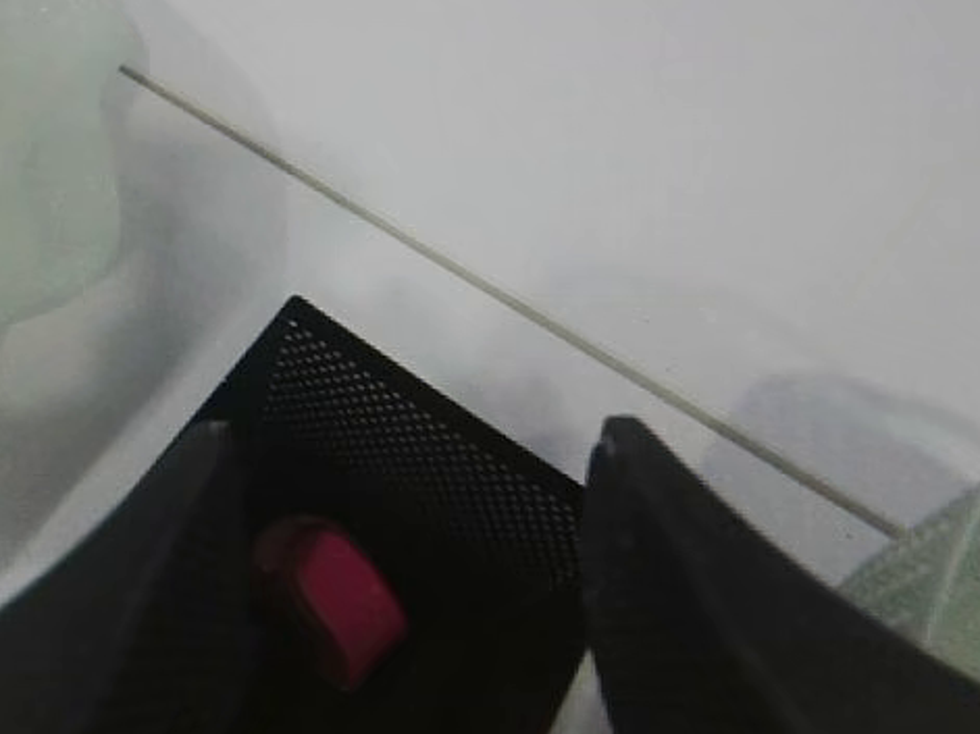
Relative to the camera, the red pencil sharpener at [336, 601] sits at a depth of 21.6 centimeters.
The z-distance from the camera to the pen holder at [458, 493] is 18.7 centimeters.
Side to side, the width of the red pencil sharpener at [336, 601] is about 2.0 centimeters.
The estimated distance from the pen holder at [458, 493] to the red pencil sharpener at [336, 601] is 4.9 centimeters.
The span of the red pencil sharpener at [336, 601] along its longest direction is 3.6 centimeters.
